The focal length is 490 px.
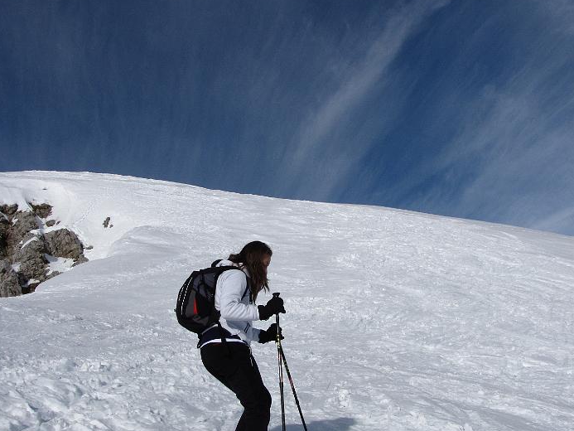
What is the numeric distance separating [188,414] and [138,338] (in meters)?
4.31

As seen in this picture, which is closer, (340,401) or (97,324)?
(340,401)

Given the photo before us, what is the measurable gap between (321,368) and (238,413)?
11.0ft

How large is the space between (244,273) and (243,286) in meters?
0.13

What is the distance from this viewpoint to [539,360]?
11.4 metres

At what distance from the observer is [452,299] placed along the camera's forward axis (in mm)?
16271

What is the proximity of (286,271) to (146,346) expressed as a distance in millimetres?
10034

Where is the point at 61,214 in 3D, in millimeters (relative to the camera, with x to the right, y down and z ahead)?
(-17046, -89, 35942)

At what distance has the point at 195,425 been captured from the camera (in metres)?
6.07

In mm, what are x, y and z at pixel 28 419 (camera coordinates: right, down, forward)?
(-3000, 2373, 5380)

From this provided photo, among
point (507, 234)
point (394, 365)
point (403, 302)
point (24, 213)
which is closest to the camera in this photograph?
point (394, 365)

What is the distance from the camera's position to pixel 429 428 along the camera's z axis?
6869 mm

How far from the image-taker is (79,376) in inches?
277

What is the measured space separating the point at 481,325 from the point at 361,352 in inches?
180

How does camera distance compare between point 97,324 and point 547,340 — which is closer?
point 97,324

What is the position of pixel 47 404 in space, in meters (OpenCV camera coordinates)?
(-3.04, 2.39, 5.91)

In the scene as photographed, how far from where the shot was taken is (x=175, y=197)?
34.9 metres

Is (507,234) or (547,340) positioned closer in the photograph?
(547,340)

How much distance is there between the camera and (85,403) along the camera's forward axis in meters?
6.15

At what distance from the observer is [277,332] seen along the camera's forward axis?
16.7 feet

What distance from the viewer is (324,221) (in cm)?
2888

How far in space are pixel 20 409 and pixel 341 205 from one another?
3036 cm

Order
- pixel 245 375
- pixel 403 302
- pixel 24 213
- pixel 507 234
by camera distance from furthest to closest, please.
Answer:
pixel 24 213 → pixel 507 234 → pixel 403 302 → pixel 245 375
